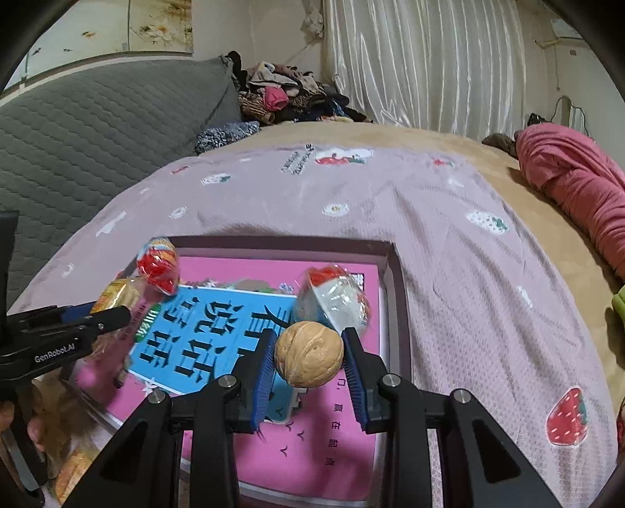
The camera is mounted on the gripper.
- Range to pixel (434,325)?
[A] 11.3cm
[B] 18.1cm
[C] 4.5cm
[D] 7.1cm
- B
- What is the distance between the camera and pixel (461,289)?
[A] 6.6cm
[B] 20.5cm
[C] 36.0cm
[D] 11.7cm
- B
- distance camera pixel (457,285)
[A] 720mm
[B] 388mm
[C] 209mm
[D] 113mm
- C
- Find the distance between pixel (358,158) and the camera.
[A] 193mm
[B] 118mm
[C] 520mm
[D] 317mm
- C
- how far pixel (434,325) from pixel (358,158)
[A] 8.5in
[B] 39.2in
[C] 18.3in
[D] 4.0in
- C
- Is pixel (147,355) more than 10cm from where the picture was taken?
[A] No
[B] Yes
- B
